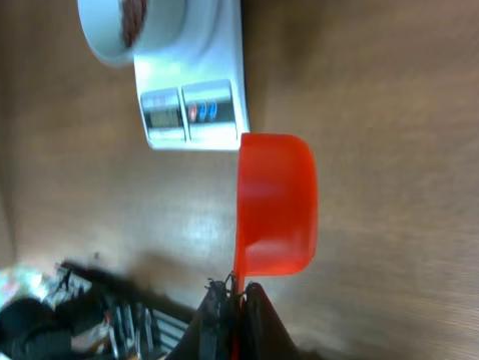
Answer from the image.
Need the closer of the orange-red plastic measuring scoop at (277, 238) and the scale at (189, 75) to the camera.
orange-red plastic measuring scoop
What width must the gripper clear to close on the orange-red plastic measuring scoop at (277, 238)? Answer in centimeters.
2.4
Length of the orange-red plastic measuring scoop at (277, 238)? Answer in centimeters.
4.6
